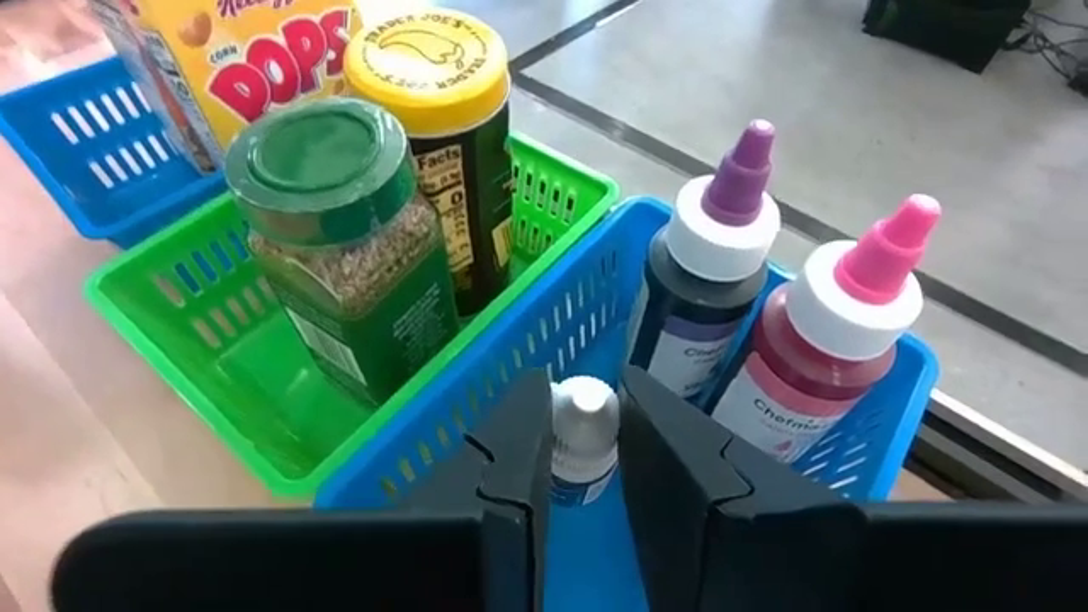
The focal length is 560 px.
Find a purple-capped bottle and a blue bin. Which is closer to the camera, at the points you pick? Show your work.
Purple-capped bottle: at (704, 272), depth ≈ 14.7 cm
Blue bin: at (556, 332), depth ≈ 19.7 cm
Comparison: 14.7 < 19.7
Closer: purple-capped bottle
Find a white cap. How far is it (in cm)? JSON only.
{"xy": [852, 328], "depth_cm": 12.7}
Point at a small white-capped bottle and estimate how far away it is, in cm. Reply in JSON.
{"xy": [583, 396], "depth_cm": 10.2}
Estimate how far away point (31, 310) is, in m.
0.24
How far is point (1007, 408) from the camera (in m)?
1.17
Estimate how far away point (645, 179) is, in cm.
156.8
